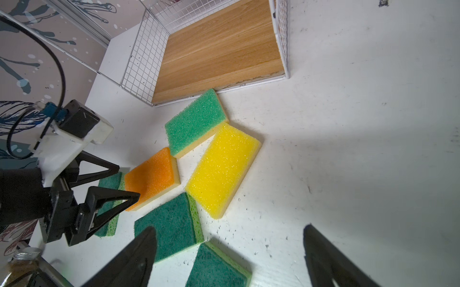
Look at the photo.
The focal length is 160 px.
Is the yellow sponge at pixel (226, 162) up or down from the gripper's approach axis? down
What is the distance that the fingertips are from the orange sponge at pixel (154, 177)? about 23.2cm
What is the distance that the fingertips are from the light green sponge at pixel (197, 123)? about 21.0cm
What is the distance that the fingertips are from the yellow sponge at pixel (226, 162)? about 13.7cm
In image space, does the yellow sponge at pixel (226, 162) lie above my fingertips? yes
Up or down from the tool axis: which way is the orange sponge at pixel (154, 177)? down
